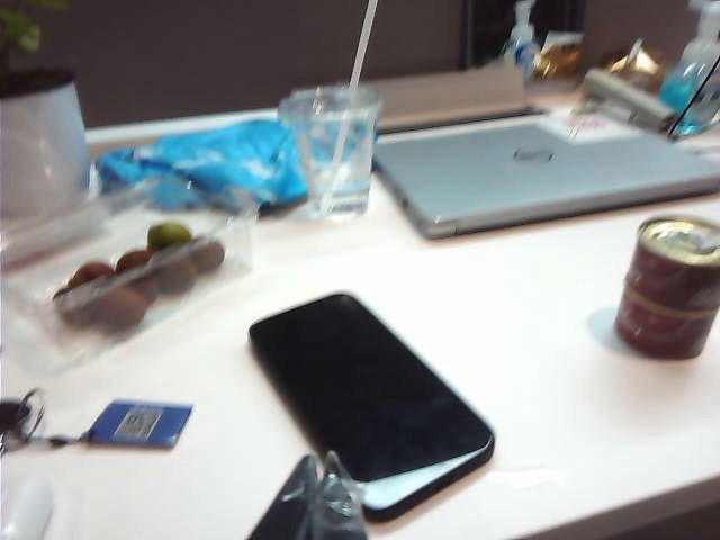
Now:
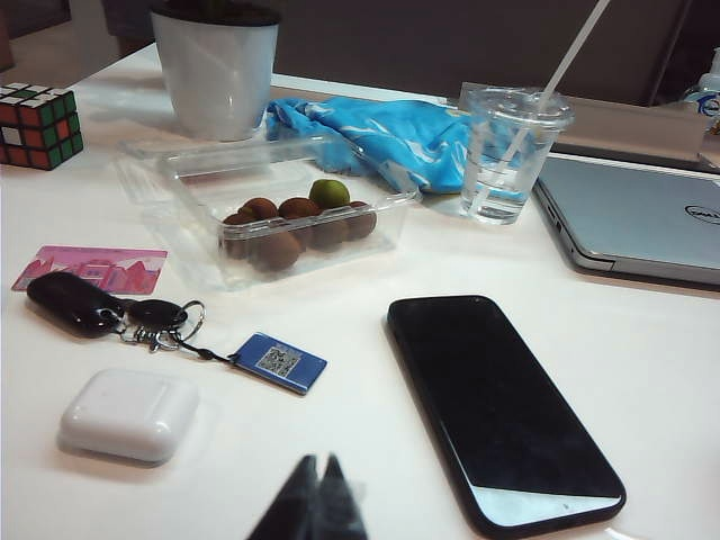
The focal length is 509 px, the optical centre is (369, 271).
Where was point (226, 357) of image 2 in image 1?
[80, 437]
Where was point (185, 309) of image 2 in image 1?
[26, 402]
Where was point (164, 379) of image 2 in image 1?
[6, 484]
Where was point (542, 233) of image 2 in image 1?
[392, 214]
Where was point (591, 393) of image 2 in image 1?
[454, 349]
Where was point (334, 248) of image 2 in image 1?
[185, 288]
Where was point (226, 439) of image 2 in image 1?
[93, 522]
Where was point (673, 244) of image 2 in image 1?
[506, 191]
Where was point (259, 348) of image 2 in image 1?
[115, 416]
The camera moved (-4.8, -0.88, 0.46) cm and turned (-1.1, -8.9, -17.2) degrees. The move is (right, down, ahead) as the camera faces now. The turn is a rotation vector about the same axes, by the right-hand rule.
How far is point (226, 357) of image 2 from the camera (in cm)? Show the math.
Match in image 1: (80, 437)
Lens distortion: small
With the camera's turn undone = (80, 437) rotated by (1.1, 8.9, 17.2) degrees = (146, 340)
Disparity in x = 146 - 226 = -80 px
Pixels from centre = 146 - 369 = -223 px
Depth = (focal length * move right - pixels from centre * move ahead) / disparity = (509 * (-4.8) - (-223) * 0.46) / (-80) = (-2443.2 - (-102.58)) / (-80) = -2340.62 / (-80) = 29.3 cm
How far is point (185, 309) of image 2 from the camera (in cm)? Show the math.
Match in image 1: (26, 402)
Lens distortion: small
With the camera's turn undone = (26, 402) rotated by (1.1, 8.9, 17.2) degrees = (112, 294)
Disparity in x = 112 - 185 = -73 px
Pixels from centre = 112 - 369 = -257 px
Depth = (focal length * move right - pixels from centre * move ahead) / disparity = (509 * (-4.8) - (-257) * 0.46) / (-73) = (-2443.2 - (-118.22)) / (-73) = -2324.98 / (-73) = 31.8 cm
